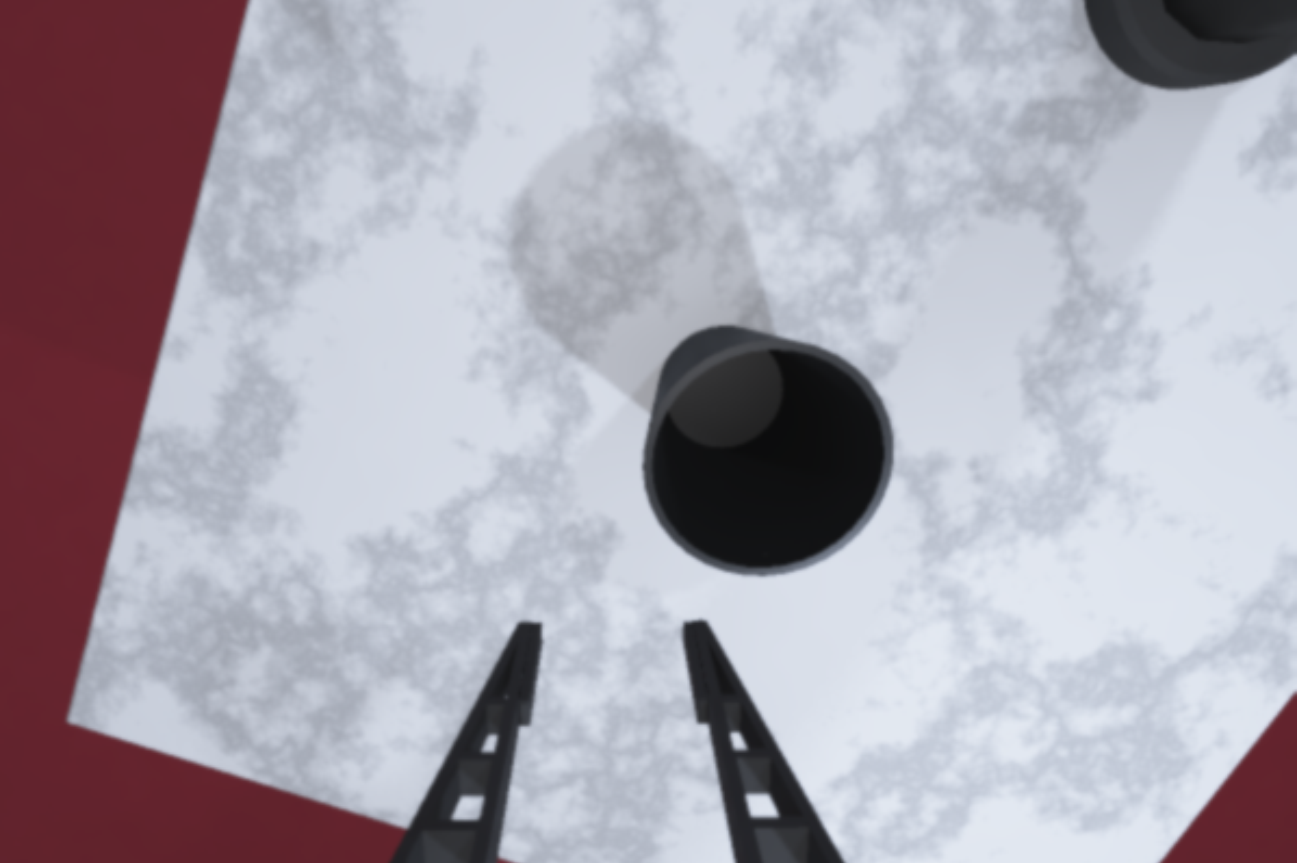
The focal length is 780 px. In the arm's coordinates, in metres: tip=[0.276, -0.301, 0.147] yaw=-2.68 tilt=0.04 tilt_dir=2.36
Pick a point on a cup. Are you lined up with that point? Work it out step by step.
Cup: at (764, 452)
Where the gripper would land: (603, 403)
Gap right in the image ≈ 0.067 m
Gap up in the image ≈ -0.016 m
Image right, in the arm's axes = (cos(yaw), sin(yaw)) = (cos(-2.68), sin(-2.68)) = (-0.895, -0.445)
Image up, in the arm's axes = (-sin(yaw), cos(yaw)) = (0.445, -0.895)
Move = gap right * image right + gap up * image up = 0.067 * (-0.895, -0.445) + (-0.016) * (0.445, -0.895) = (-0.067, -0.015) m
Target = tip + move = (0.276, -0.301) + (-0.067, -0.015) = (0.209, -0.316) m
Length of the move = sqrt((-0.067)^2 + (-0.015)^2) = 0.069 m
Lined up (within 0.02 m)? 0.069 >= 0.02, so no
